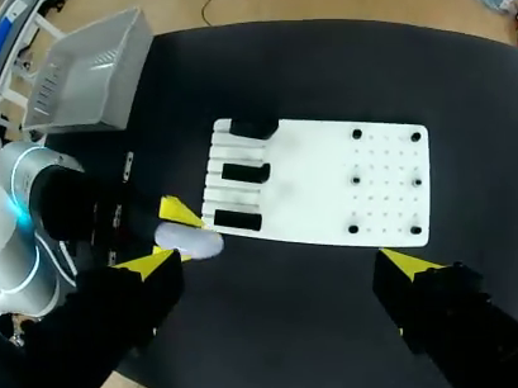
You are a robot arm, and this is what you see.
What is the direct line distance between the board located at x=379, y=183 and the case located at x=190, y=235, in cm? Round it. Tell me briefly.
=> Approximately 23 cm.
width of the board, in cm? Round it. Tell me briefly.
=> 16 cm
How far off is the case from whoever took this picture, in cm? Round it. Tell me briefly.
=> It's 19 cm away.
